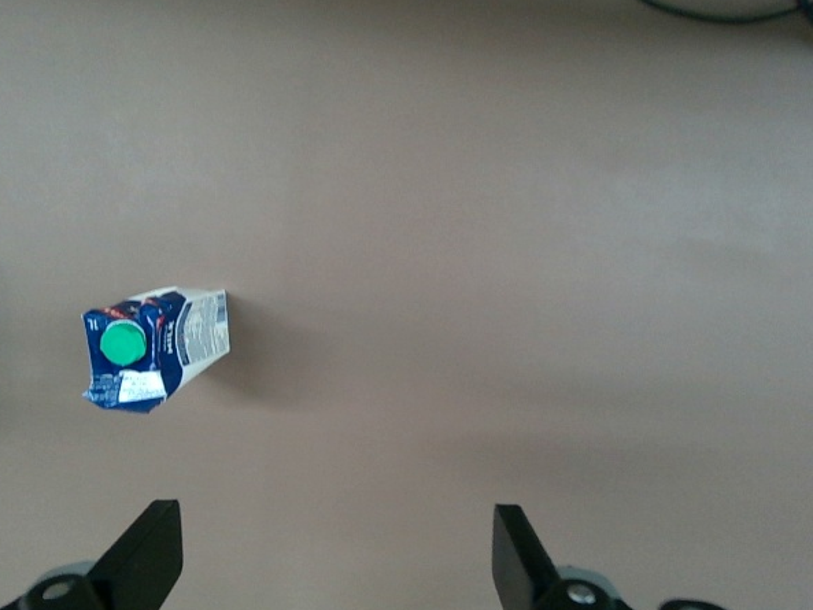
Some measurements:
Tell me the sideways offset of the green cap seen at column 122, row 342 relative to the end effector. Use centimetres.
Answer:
Left by 17.8 cm.
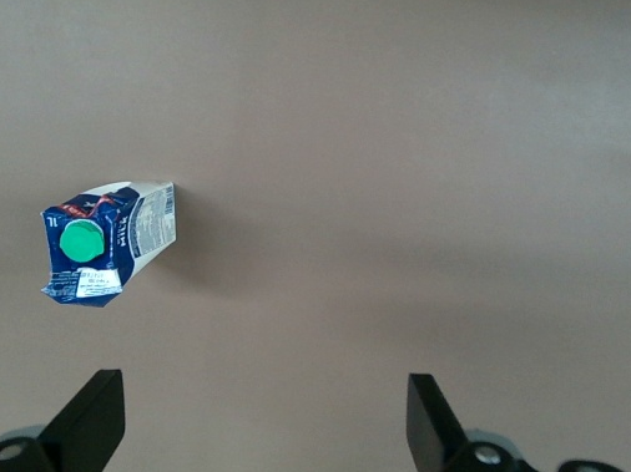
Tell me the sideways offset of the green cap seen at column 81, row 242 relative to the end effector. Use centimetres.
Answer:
Left by 15.6 cm.
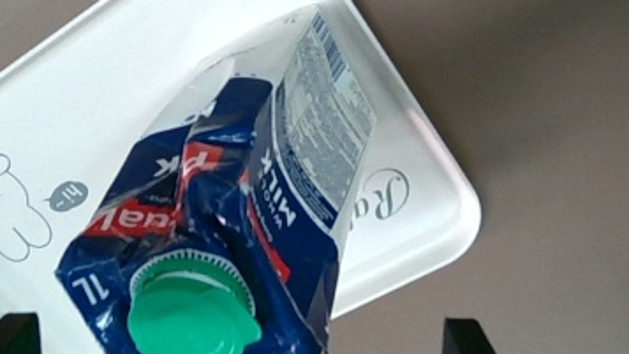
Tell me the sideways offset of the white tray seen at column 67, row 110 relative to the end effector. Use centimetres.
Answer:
Left by 11.1 cm.
